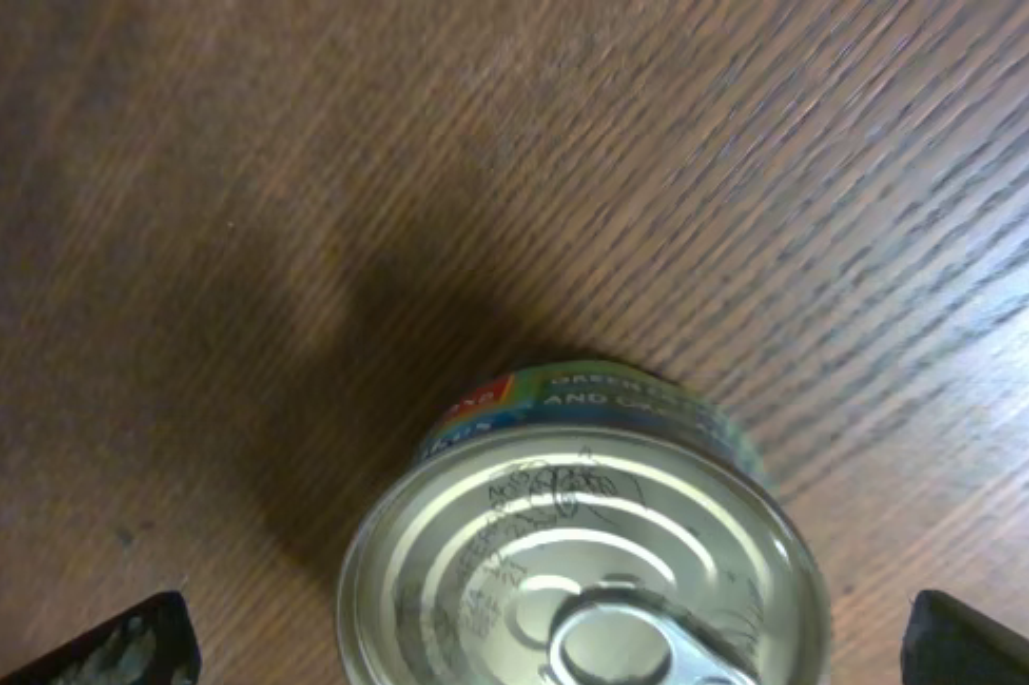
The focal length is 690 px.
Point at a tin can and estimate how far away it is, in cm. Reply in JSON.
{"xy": [583, 599], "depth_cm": 10.5}
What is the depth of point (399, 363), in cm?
12.8
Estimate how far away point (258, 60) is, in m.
0.112
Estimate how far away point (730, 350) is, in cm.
12.3
